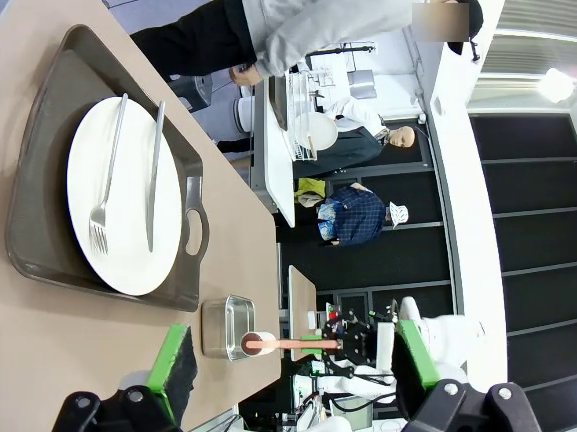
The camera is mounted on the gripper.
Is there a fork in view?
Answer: Yes, a fork is in view.
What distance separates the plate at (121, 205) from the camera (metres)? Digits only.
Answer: 0.43
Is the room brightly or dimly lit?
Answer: The room is brightly lit.
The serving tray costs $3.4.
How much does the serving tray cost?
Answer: The serving tray costs $3.4.
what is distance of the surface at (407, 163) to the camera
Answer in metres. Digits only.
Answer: 4.38
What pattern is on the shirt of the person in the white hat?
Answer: Dark blue plaid
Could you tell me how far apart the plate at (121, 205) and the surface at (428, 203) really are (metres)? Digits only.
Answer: 4.19
